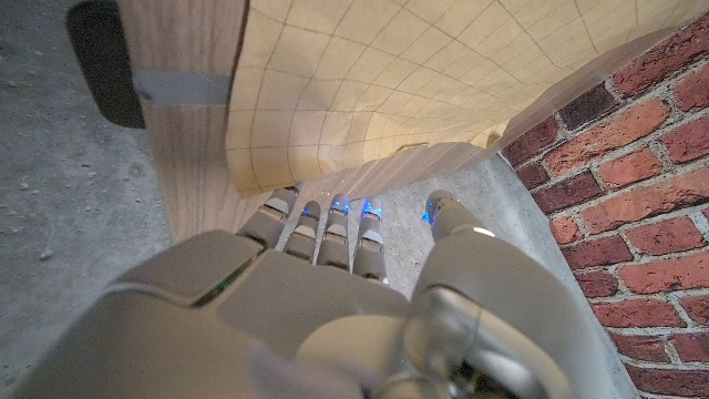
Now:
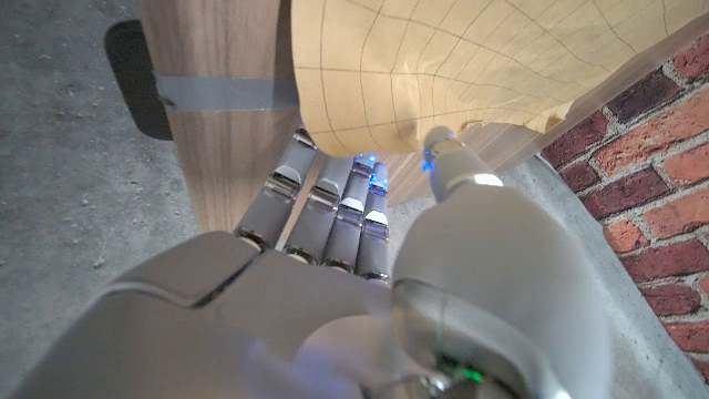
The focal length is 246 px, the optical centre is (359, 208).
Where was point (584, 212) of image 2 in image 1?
[535, 206]
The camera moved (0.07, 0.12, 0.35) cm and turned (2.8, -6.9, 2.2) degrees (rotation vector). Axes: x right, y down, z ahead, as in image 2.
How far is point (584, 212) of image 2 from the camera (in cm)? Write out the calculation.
In image 1: (535, 206)
Lens distortion: small
Without the rotation = (535, 206) rotated by (-2.8, 6.9, -2.2) degrees = (584, 210)
Parallax in y = 210 - 212 = -2 px, too small to triangulate
Estimated depth ≈ 57.7 cm
